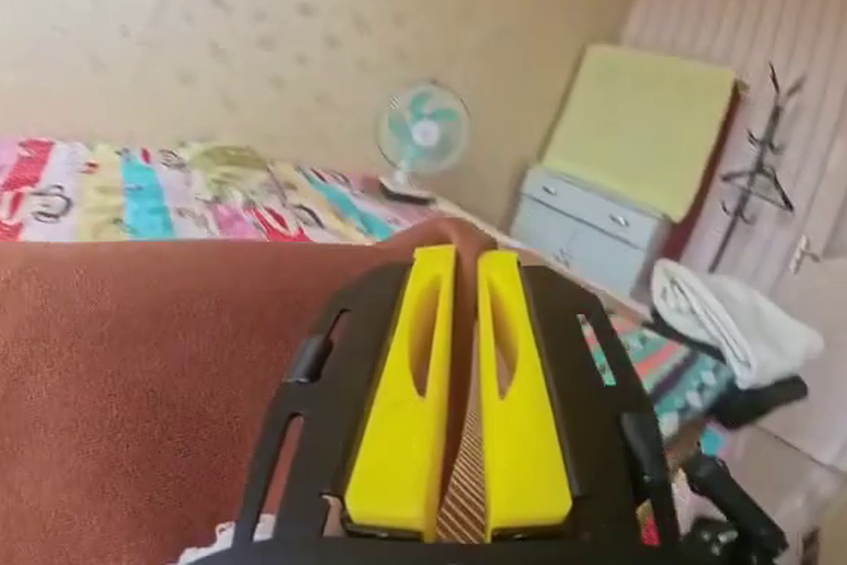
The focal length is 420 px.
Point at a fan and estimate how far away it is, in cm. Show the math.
Location: (423, 129)
Edges: (378, 142), (467, 142)
Size in pixels = 467 - 378 = 89 px
Real size ≈ 42.6 cm
Depth = focal length × real size / size in pixels = 420 × 42.6 / 89 = 201.0 cm
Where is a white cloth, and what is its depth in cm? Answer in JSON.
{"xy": [755, 334], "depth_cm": 87.8}
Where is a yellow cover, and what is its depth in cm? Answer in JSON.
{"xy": [643, 129], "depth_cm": 265.9}
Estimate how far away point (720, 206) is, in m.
2.602
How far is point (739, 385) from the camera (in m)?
0.831
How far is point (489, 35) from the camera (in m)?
2.373
